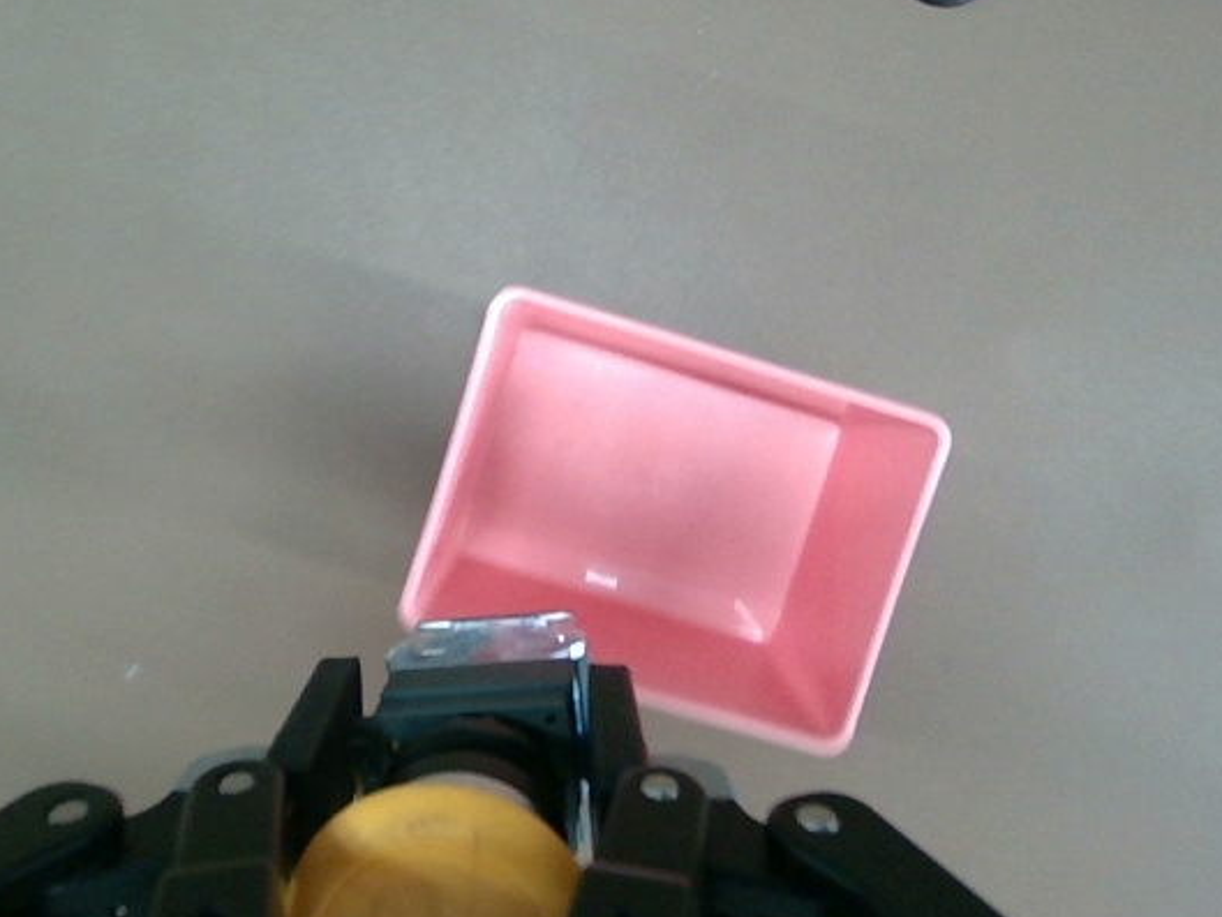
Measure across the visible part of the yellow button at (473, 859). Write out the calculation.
Actual size ≈ 3.4 cm
Edges: (301, 859), (576, 859)
Size in pixels = 576 − 301 = 275 px
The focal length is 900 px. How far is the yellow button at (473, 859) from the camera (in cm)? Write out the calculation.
Distance from the camera = focal length × actual size ÷ size in pixels = 900 × 3.4 ÷ 275 = 11.1 cm
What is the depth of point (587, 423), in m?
0.34
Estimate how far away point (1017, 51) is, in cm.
32.8
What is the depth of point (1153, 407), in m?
0.34
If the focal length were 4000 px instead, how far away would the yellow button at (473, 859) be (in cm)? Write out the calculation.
Distance from the camera = focal length × actual size ÷ size in pixels = 4000 × 3.4 ÷ 275 = 49.5 cm
